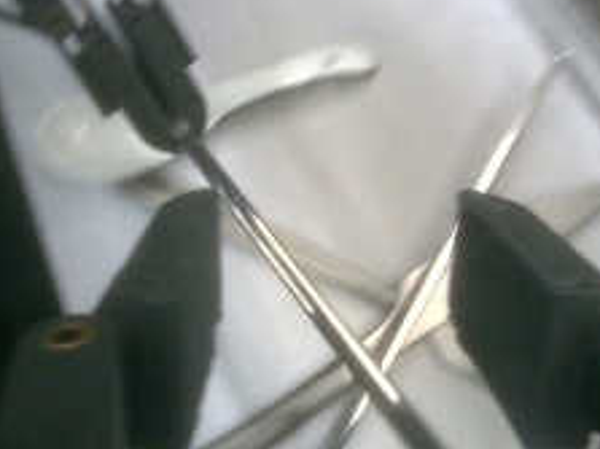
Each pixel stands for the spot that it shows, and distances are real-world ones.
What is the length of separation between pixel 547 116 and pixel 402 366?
117 millimetres

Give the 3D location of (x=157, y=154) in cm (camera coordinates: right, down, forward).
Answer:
(-5.3, -2.6, 21.6)

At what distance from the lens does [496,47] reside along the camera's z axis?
0.246m

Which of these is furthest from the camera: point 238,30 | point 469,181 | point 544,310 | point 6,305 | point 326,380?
point 6,305

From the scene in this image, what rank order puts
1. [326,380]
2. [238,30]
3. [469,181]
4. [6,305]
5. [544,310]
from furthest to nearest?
[6,305], [238,30], [469,181], [326,380], [544,310]

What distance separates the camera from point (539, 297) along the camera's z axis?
0.072 metres

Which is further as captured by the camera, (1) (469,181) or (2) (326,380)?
(1) (469,181)

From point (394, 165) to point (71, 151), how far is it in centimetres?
12.1

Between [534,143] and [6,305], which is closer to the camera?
[534,143]

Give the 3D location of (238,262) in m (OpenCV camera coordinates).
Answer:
(-0.023, 0.014, 0.217)

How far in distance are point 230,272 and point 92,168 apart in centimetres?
6.2

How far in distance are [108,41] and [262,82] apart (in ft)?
0.284

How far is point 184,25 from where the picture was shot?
0.249 meters

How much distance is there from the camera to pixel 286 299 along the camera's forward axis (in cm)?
21.3

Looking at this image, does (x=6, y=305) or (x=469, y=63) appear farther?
(x=6, y=305)

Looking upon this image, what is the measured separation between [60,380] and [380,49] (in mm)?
214

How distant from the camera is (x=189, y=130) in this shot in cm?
16.6

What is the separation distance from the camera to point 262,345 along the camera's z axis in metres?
0.208

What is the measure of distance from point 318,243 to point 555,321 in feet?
0.497

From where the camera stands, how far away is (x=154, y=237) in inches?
3.37

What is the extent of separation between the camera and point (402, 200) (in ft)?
0.737

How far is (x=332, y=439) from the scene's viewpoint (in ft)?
0.651

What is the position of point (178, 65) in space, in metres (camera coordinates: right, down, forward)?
(-0.033, -0.044, 0.159)
